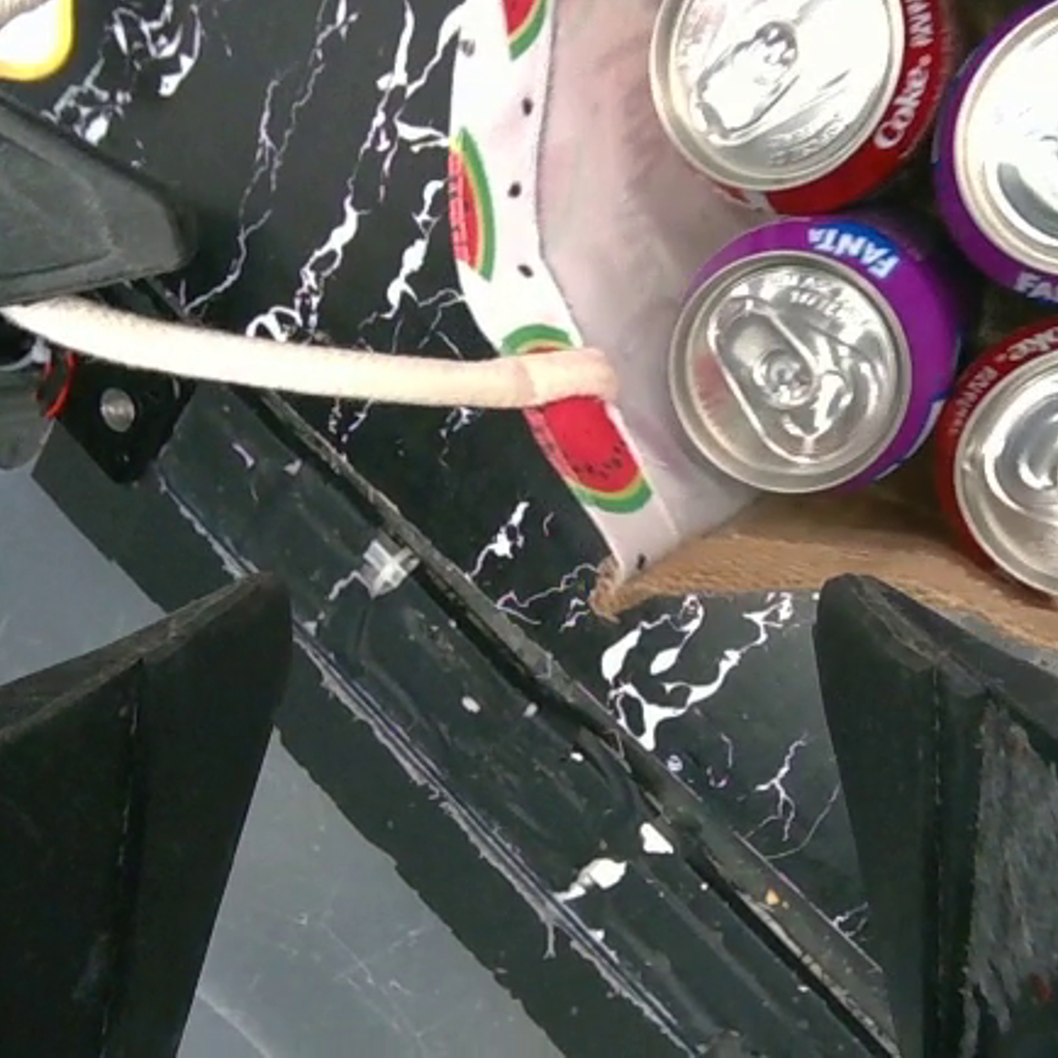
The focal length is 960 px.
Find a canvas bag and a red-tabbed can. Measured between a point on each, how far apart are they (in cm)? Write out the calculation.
Canvas bag: pixel (586, 227), depth ≈ 22.3 cm
Red-tabbed can: pixel (803, 69), depth ≈ 19.7 cm
Gap across the image ≈ 5.2 cm
Depth gap = 22.3 − 19.7 = 2.6 cm
Straight-line distance = √(gap across the image² + depth gap²) = √(5.2² + 2.6²) = 5.8 cm
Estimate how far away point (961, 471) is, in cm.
20.3
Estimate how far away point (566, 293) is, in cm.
22.0
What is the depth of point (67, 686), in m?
0.094
